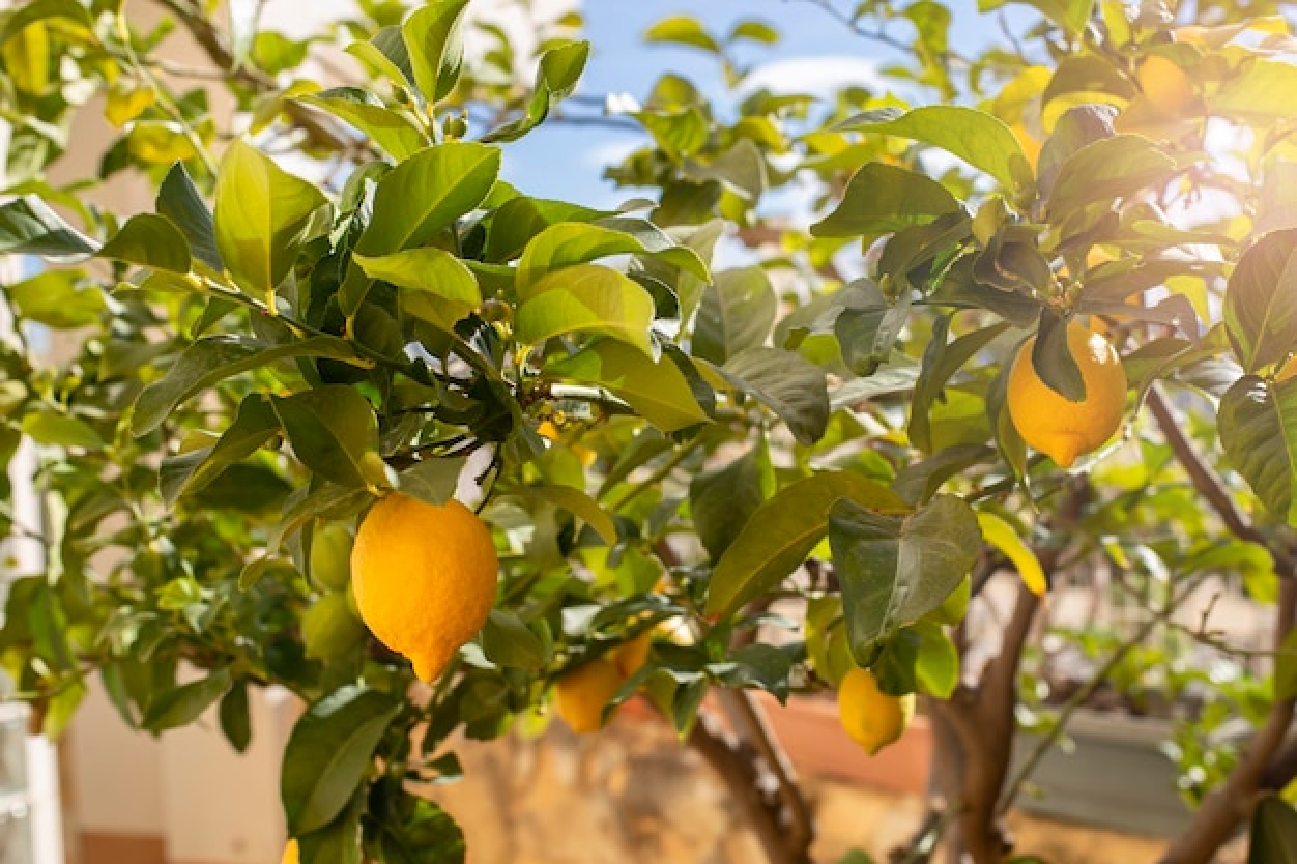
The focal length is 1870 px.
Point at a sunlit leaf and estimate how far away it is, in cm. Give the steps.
Location: (788, 535)
Edges: (707, 595), (869, 479)
Size in the image = √((869 − 707)² + (595 − 479)²) = 199 px
True size ≈ 10.6 cm
Depth = focal length × true size ÷ size in the image = 1870 × 10.6 ÷ 199 = 99.6 cm
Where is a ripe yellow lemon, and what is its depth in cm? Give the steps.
Location: (423, 579)
Edges: (413, 498), (436, 676)
Size in the image = √((436 − 413)² + (676 − 498)²) = 179 px
True size ≈ 8.6 cm
Depth = focal length × true size ÷ size in the image = 1870 × 8.6 ÷ 179 = 89.8 cm
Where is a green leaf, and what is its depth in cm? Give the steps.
Location: (218, 369)
Edges: (135, 400), (344, 340)
Size in the image = √((344 − 135)² + (400 − 340)²) = 217 px
True size ≈ 10.4 cm
Depth = focal length × true size ÷ size in the image = 1870 × 10.4 ÷ 217 = 89.6 cm
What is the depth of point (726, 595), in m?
1.009
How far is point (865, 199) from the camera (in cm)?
98.8
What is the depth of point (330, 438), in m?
0.863
